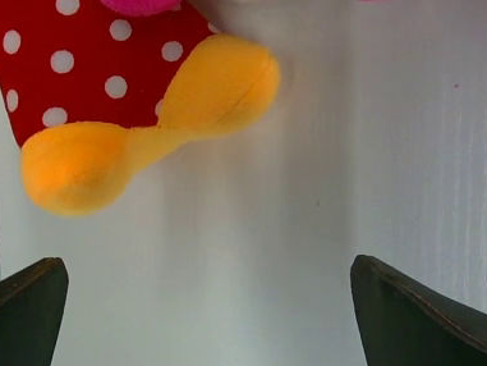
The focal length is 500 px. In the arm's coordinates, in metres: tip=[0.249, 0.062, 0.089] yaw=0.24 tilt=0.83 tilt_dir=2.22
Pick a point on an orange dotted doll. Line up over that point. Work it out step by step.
Orange dotted doll: at (74, 39)
Going straight down, the gripper lands at: (277, 229)
Error right in the picture ≈ -0.053 m
Error up in the picture ≈ 0.074 m
Picture right, in the arm's axes = (cos(yaw), sin(yaw)) = (cos(0.24), sin(0.24)) = (0.971, 0.238)
Picture up, in the arm's axes = (-sin(yaw), cos(yaw)) = (-0.238, 0.971)
Move = error right * picture right + error up * picture up = -0.053 * (0.971, 0.238) + 0.074 * (-0.238, 0.971) = (-0.069, 0.059) m
New position = tip + move = (0.249, 0.062) + (-0.069, 0.059) = (0.180, 0.121) m
Length of the move = sqrt((-0.069)^2 + 0.059^2) = 0.091 m
Lined up before the move (within 0.02 m)? 0.091 >= 0.02, so no
